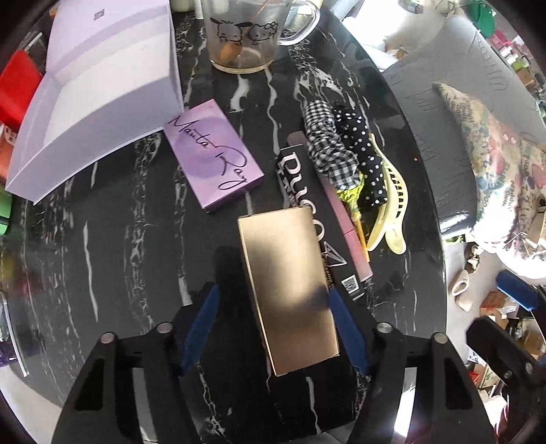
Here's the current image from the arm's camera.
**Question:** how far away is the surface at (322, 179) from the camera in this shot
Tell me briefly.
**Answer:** From the viewpoint of this photo, the surface at (322, 179) is 6.3 in away.

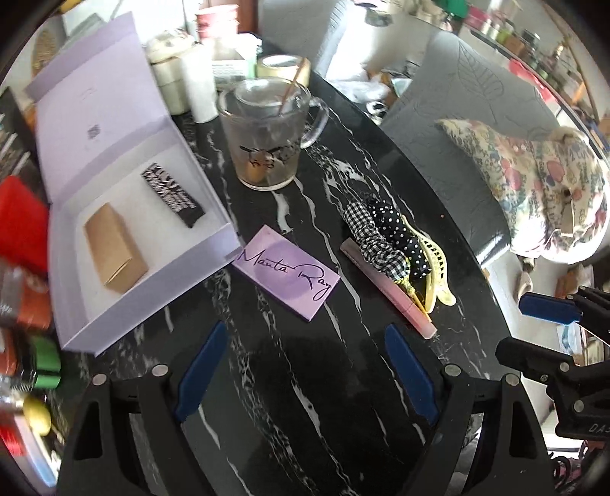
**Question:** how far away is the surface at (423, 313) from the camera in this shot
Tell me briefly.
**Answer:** From the viewpoint of this photo, the surface at (423, 313) is 8.2 in away.

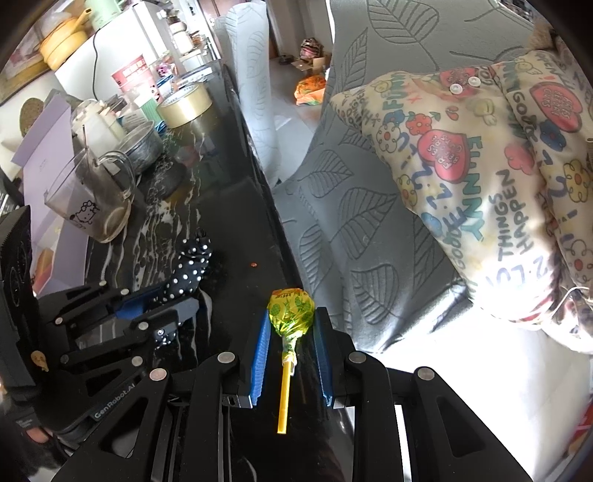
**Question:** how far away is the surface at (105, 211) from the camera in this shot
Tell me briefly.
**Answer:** From the viewpoint of this photo, the surface at (105, 211) is 7.8 in away.

